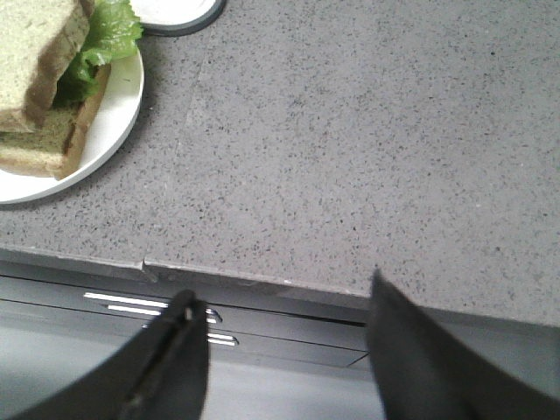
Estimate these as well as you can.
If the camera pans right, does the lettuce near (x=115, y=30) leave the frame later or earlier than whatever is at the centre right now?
Earlier.

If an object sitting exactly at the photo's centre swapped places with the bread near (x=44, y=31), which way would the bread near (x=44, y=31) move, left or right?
Right.

